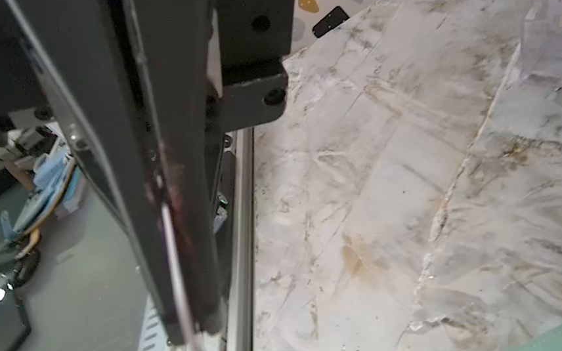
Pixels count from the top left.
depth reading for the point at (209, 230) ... 8 cm
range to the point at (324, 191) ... 44 cm
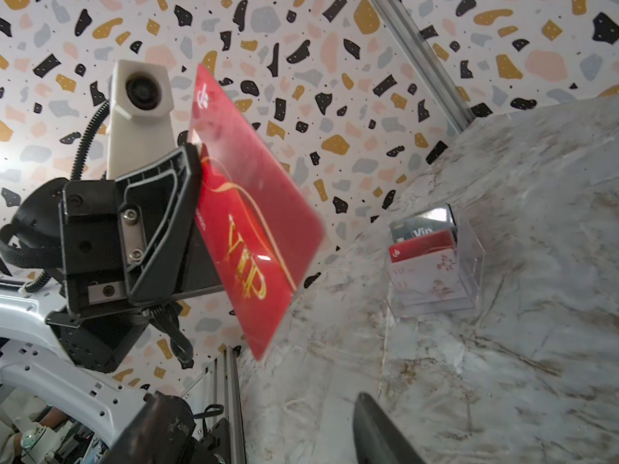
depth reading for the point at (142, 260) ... 15 cm
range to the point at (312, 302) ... 64 cm
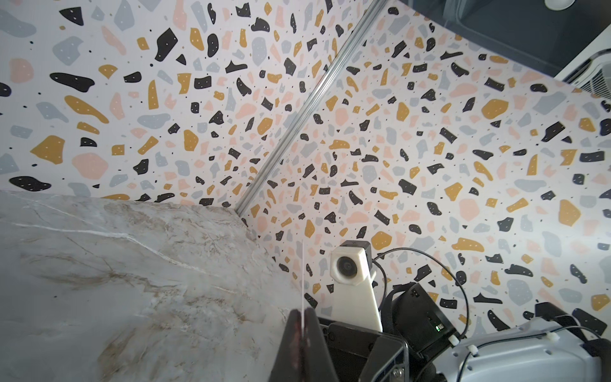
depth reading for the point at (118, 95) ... 41 cm
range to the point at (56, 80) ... 34 cm
